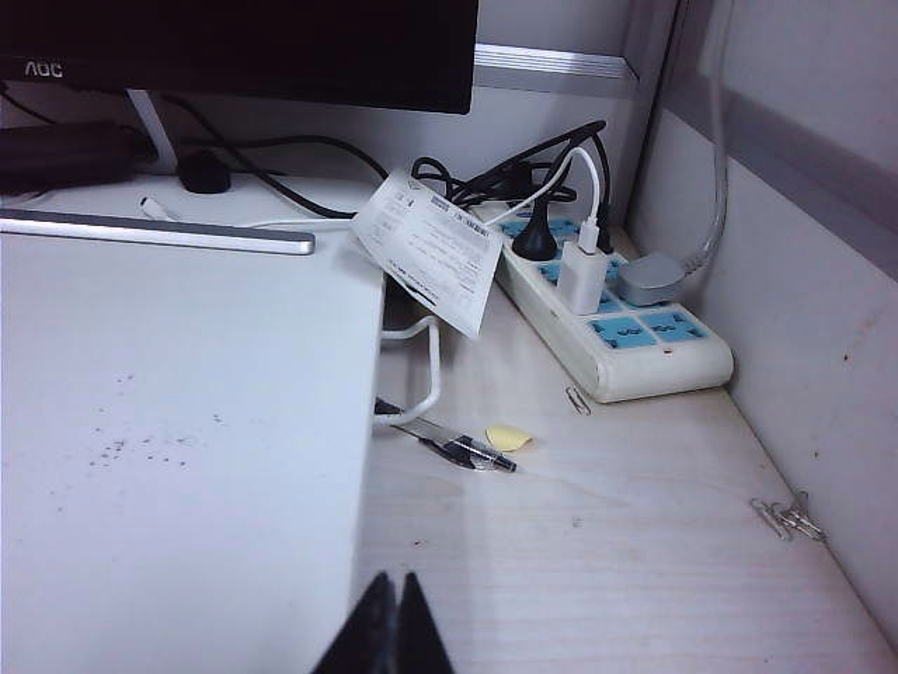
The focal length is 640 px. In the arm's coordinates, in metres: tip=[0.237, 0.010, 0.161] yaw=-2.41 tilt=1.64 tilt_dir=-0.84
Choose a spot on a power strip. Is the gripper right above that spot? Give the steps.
Power strip: at (618, 316)
Spot straight below the gripper: below the picture
Gap right in the picture ≈ 0.120 m
Gap up in the picture ≈ 0.324 m
Picture right, in the arm's axes = (cos(yaw), sin(yaw)) = (cos(-2.41), sin(-2.41)) = (-0.744, -0.668)
Picture up, in the arm's axes = (-sin(yaw), cos(yaw)) = (0.668, -0.744)
Move = gap right × picture right + gap up × picture up = 0.120 × (-0.744, -0.668) + 0.324 × (0.668, -0.744) = (0.127, -0.321) m
Goal = tip + move = (0.237, 0.010) + (0.127, -0.321) = (0.364, -0.311) m
Length of the move = √(0.127² + (-0.321)²) = 0.345 m
Lined up (within 0.02 m)? 0.345 ≥ 0.02, so no
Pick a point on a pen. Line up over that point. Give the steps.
Pen: at (470, 451)
Spot straight below the gripper: below the picture
Gap right in the picture ≈ 0.024 m
Gap up in the picture ≈ 0.221 m
Picture right, in the arm's axes = (cos(yaw), sin(yaw)) = (cos(-2.41), sin(-2.41)) = (-0.744, -0.668)
Picture up, in the arm's axes = (-sin(yaw), cos(yaw)) = (0.668, -0.744)
Move = gap right × picture right + gap up × picture up = 0.024 × (-0.744, -0.668) + 0.221 × (0.668, -0.744) = (0.130, -0.180) m
Goal = tip + move = (0.237, 0.010) + (0.130, -0.180) = (0.367, -0.170) m
Length of the move = √(0.130² + (-0.180)²) = 0.222 m
Already lined up (within 0.02 m)? 0.222 ≥ 0.02, so no
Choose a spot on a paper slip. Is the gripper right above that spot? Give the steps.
Paper slip: at (430, 253)
Spot straight below the gripper: below the picture
Gap right in the picture ≈ -0.011 m
Gap up in the picture ≈ 0.347 m
Picture right, in the arm's axes = (cos(yaw), sin(yaw)) = (cos(-2.41), sin(-2.41)) = (-0.744, -0.668)
Picture up, in the arm's axes = (-sin(yaw), cos(yaw)) = (0.668, -0.744)
Move = gap right × picture right + gap up × picture up = -0.011 × (-0.744, -0.668) + 0.347 × (0.668, -0.744) = (0.240, -0.251) m
Goal = tip + move = (0.237, 0.010) + (0.240, -0.251) = (0.477, -0.241) m
Length of the move = √(0.240² + (-0.251)²) = 0.347 m
Lined up (within 0.02 m)? 0.347 ≥ 0.02, so no
